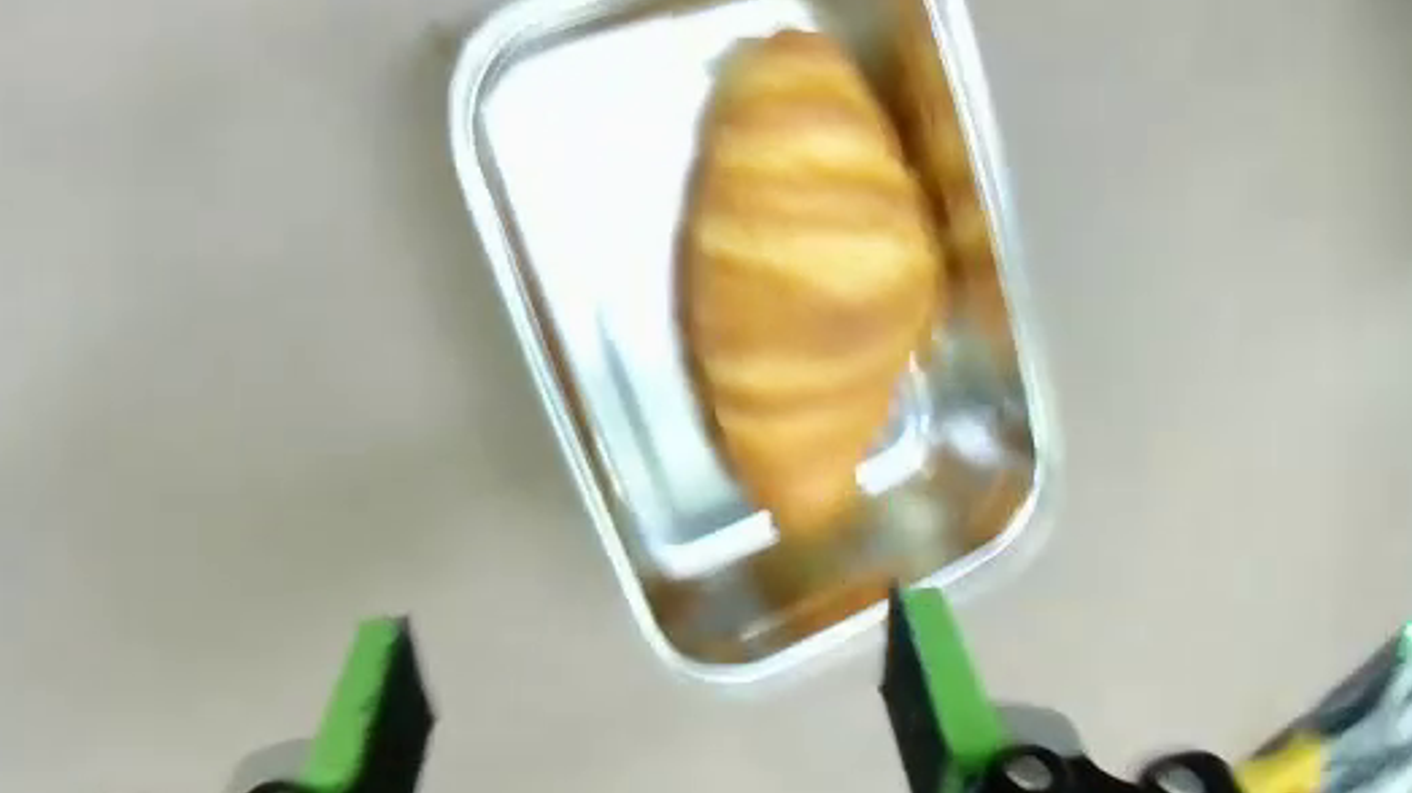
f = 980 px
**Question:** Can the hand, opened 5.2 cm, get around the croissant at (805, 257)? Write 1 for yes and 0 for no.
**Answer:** 0

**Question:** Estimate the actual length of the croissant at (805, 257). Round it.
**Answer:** 14 cm.

